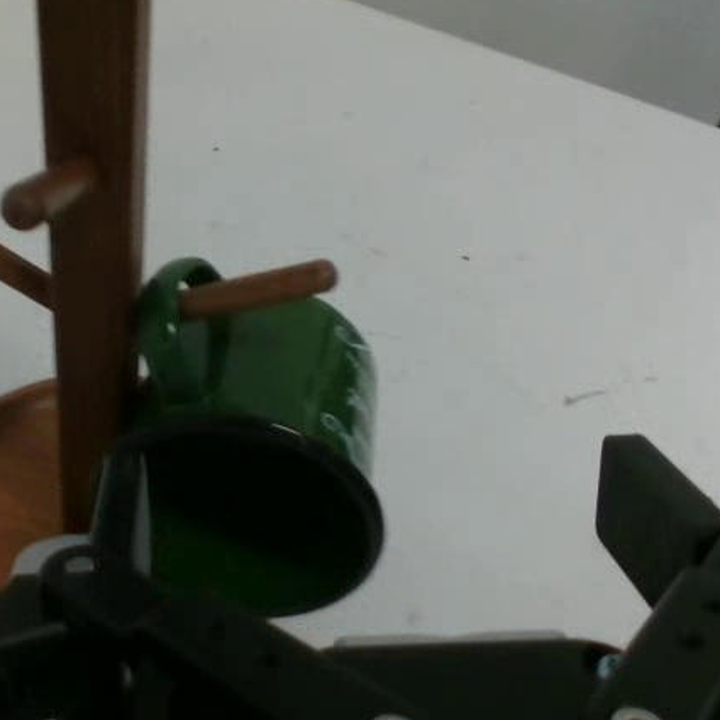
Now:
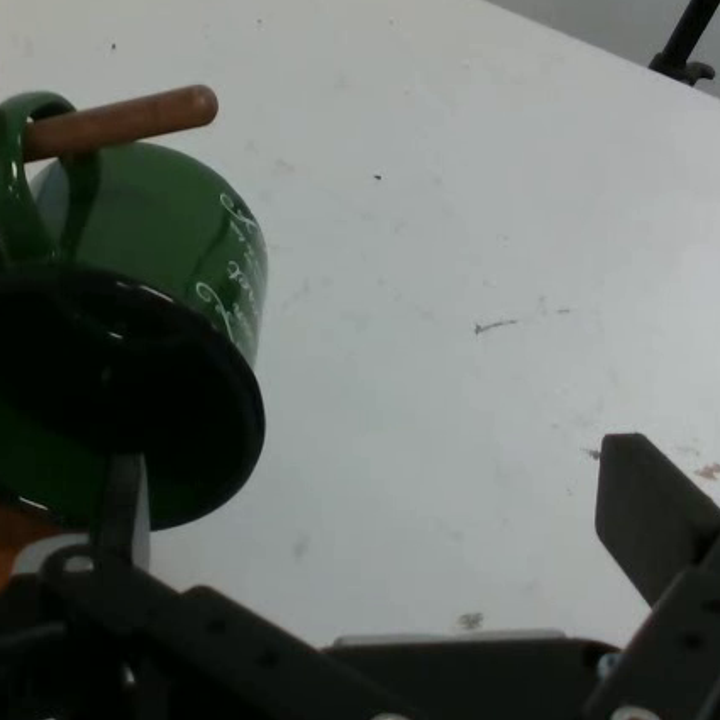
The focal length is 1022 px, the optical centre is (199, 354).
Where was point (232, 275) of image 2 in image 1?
[351, 401]
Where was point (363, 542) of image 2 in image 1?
[471, 611]
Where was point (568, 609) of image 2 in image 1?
hidden
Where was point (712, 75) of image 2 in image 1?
out of view
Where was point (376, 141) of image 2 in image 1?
[462, 222]
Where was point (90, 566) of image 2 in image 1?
on the gripper
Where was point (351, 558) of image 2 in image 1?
[461, 626]
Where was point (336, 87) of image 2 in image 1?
[421, 171]
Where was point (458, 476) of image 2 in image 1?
[556, 545]
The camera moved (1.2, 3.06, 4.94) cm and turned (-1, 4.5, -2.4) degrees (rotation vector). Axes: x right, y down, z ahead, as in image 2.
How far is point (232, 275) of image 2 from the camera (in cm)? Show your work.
In image 1: (351, 401)
Lens distortion: small
Corrected for the turn = (351, 401) rotated by (1, -4.5, 2.4) degrees = (268, 387)
Parallax in y = 387 - 275 = 112 px
Pixels from centre = 387 - 354 = 33 px
Depth = (focal length * move down - pixels from centre * move ahead) / parallax = (1022 * 3.06 - 33 * 4.94) / 112 = (3127.32 - 163.02) / 112 = 2964.3 / 112 = 26.5 cm
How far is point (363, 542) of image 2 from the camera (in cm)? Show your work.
In image 1: (471, 611)
Lens distortion: small
Corrected for the turn = (471, 611) rotated by (1, -4.5, 2.4) degrees = (375, 597)
Parallax in y = 597 - 542 = 55 px
Pixels from centre = 597 - 354 = 243 px
Depth = (focal length * move down - pixels from centre * move ahead) / parallax = (1022 * 3.06 - 243 * 4.94) / 55 = (3127.32 - 1200.42) / 55 = 1926.9 / 55 = 35.0 cm
